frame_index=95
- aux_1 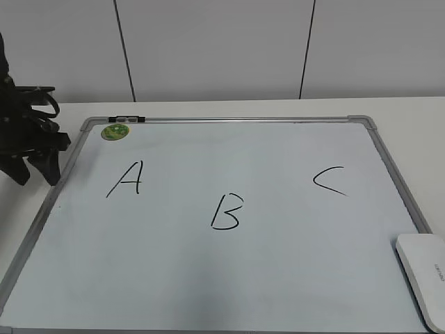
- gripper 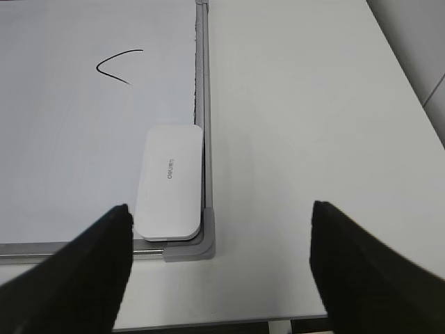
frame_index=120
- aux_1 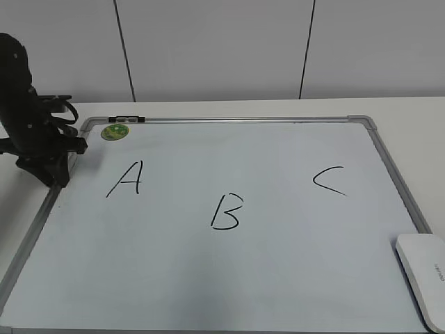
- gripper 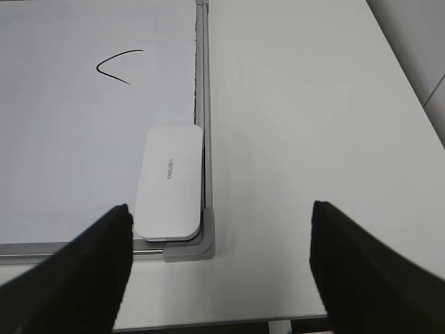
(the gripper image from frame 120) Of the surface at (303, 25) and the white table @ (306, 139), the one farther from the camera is the surface at (303, 25).
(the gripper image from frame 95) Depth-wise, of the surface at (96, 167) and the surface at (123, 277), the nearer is the surface at (123, 277).
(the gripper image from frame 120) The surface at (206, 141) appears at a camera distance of 39.0cm.
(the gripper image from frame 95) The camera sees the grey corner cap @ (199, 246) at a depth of 31.1cm.
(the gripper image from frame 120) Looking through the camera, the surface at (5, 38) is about 50.3cm away.
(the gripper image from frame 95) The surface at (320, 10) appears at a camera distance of 54.2cm.
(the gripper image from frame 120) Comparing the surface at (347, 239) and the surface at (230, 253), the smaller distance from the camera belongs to the surface at (347, 239).
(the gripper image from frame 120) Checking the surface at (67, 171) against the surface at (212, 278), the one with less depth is the surface at (212, 278).
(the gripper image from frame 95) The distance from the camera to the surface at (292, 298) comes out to 30.1cm.
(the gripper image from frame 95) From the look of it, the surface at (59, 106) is 42.5cm from the camera.
